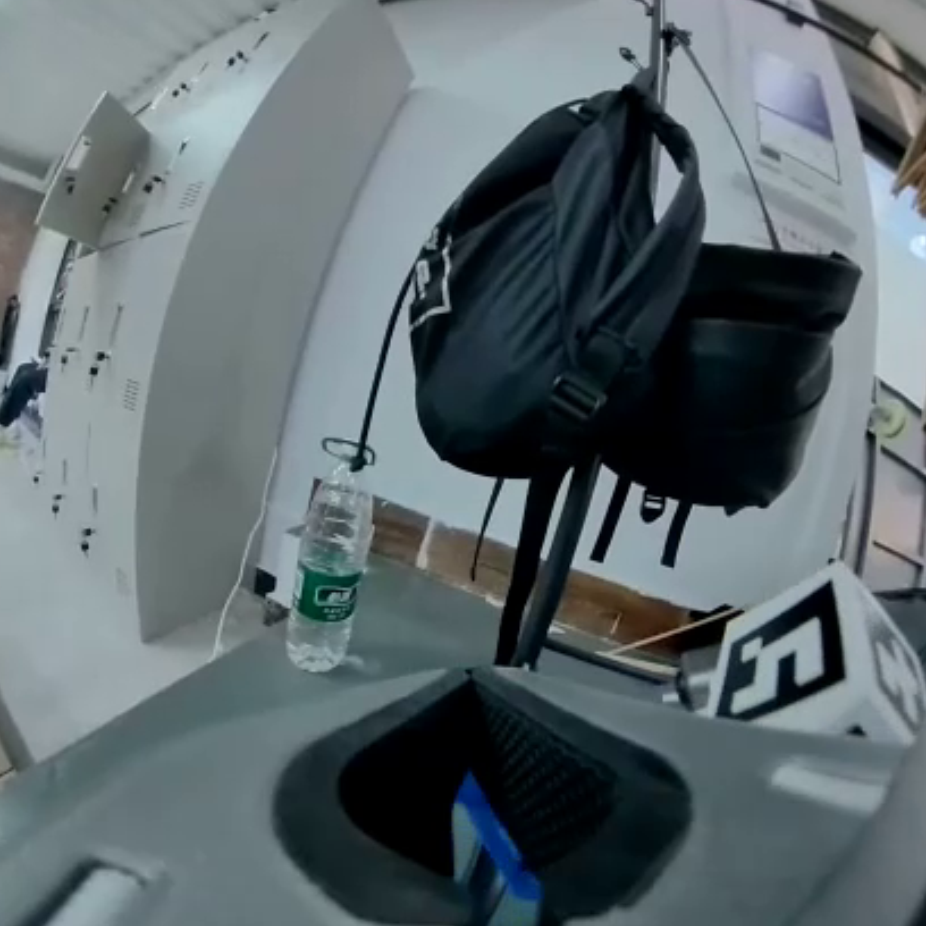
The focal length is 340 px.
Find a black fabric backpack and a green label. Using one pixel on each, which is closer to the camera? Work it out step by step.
Black fabric backpack: at (579, 332), depth ≈ 19.3 cm
Green label: at (323, 595), depth ≈ 41.0 cm
Comparison: 19.3 < 41.0
Closer to the camera: black fabric backpack
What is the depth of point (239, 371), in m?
0.707
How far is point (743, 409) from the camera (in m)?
0.224
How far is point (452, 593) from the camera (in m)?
0.838
